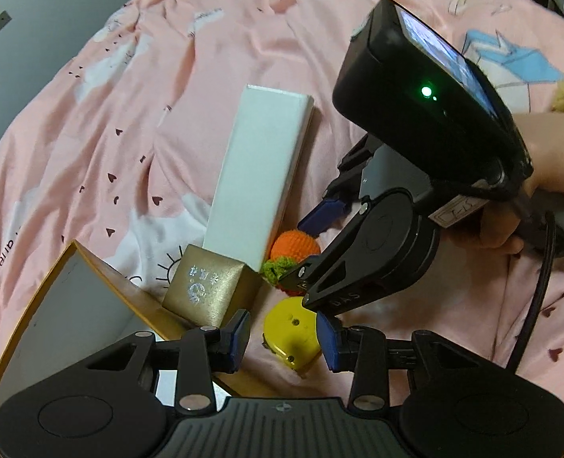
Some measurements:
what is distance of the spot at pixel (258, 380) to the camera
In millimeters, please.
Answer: about 195 millimeters
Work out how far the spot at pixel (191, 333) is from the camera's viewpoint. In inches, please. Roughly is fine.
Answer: about 4 inches
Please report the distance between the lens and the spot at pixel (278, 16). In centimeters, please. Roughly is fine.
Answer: about 28 centimeters
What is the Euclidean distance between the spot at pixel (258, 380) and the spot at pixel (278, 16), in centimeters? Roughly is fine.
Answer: about 37 centimeters
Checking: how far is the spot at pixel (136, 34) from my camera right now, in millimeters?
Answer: about 595 millimeters
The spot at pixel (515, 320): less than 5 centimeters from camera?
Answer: no
